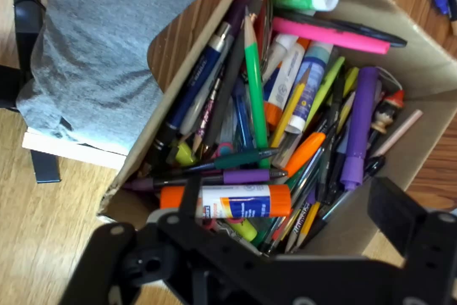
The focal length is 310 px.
An arm moving in from the image's left side grabs the first object it reaches horizontally. Which is it, the purple marker at <362, 123> or the glue stick at <239, 201>?
the glue stick
With a barrier placed midway between the glue stick at <239, 201> and the pink marker at <332, 35>, which side of it in the image, right or left, would the arm reach to grab the pink marker at <332, 35>?
right
Compared with the purple marker at <362, 123>, does the pink marker at <332, 35> have more room between it and the photo's bottom edge?
yes
Stitching this image onto the left end of a panorama, would the pink marker at <332, 35> sit nearer the stitch line than the far edge?
yes
Drag the cardboard box at <433, 72> horizontally toward the nearest side edge of the frame. Which of its sides is at the back, left or right?
left
